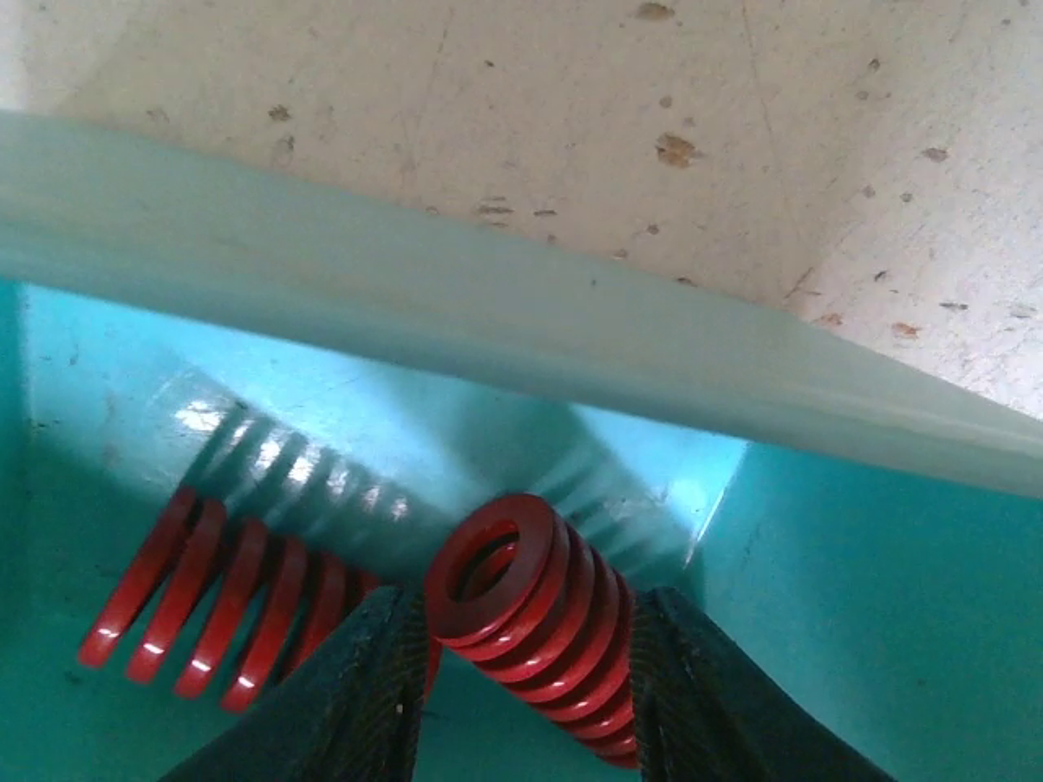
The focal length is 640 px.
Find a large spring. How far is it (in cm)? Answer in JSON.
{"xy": [527, 601], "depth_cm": 9.7}
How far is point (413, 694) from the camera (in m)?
0.085
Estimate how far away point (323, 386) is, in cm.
10.8
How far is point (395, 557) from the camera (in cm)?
12.5
